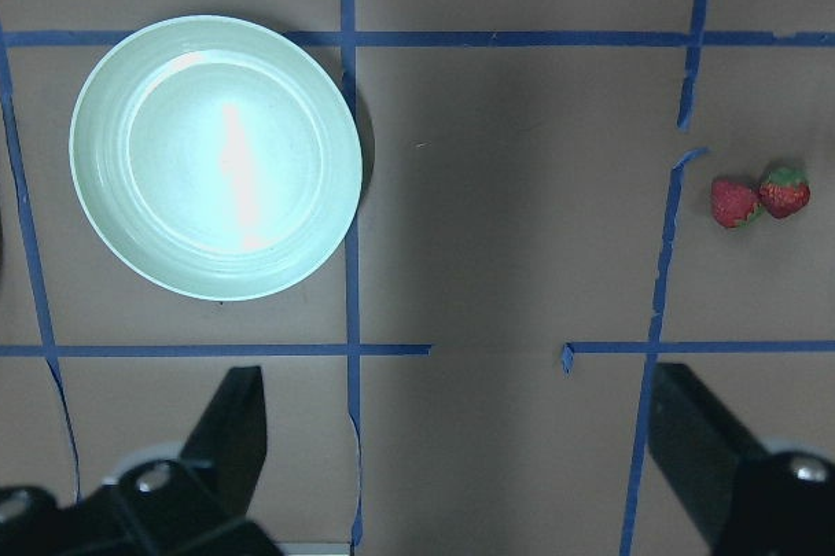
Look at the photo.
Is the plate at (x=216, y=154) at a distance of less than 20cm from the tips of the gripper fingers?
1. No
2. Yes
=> 1.
